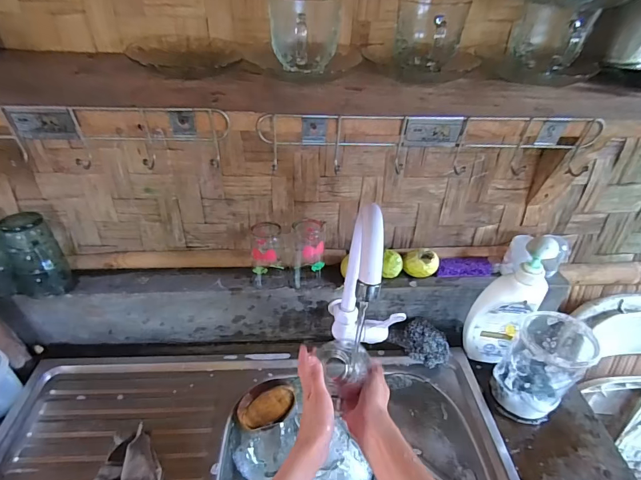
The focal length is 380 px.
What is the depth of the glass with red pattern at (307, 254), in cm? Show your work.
Edges: (300, 220), (300, 287)
Actual size ≈ 11.2 cm
Size in pixels = 287 − 220 = 67 px
Distance = focal length × actual size ÷ size in pixels = 380 × 11.2 ÷ 67 = 63.5 cm
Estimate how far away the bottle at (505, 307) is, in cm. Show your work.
Edges: (552, 235), (471, 360)
Actual size ≈ 23.5 cm
Size in pixels = √((552 − 471)² + (360 − 235)²) = 149 px
Distance = focal length × actual size ÷ size in pixels = 380 × 23.5 ÷ 149 = 59.9 cm
